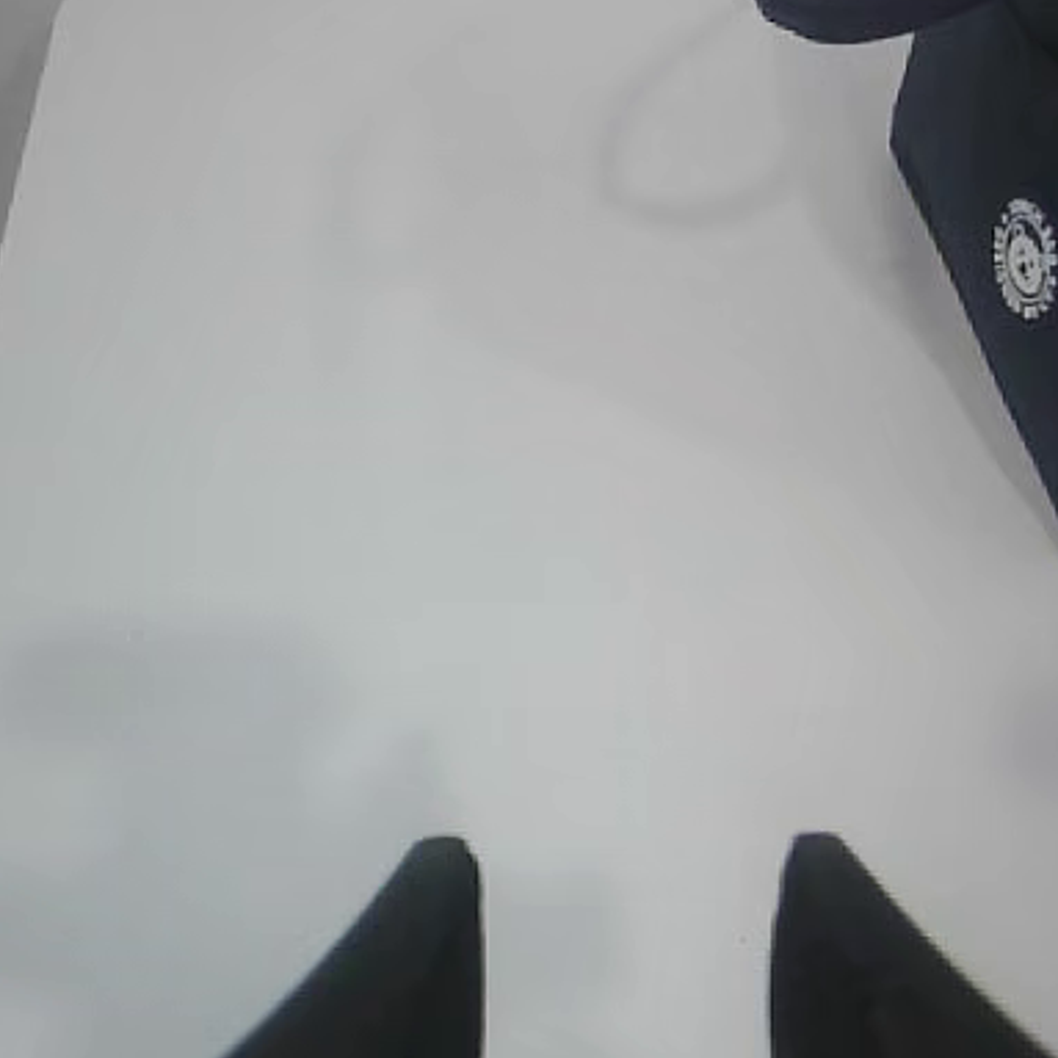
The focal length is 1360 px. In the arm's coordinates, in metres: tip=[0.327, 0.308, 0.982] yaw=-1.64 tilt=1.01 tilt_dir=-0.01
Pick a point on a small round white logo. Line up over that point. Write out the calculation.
Small round white logo: pixel (1026, 252)
Spot straight below the gripper: below the picture
Error right in the picture ≈ 0.097 m
Error up in the picture ≈ 0.248 m
Picture right, in the arm's axes = (cos(yaw), sin(yaw)) = (cos(-1.64), sin(-1.64)) = (-0.069, -0.998)
Picture up, in the arm's axes = (-sin(yaw), cos(yaw)) = (0.998, -0.069)
Move = error right × picture right + error up × picture up = 0.097 × (-0.069, -0.998) + 0.248 × (0.998, -0.069) = (0.241, -0.114) m
Goal = tip + move = (0.327, 0.308) + (0.241, -0.114) = (0.568, 0.194) m
Length of the move = √(0.241² + (-0.114)²) = 0.267 m
Lined up to begin with (within 0.02 m)? 0.267 ≥ 0.02, so no
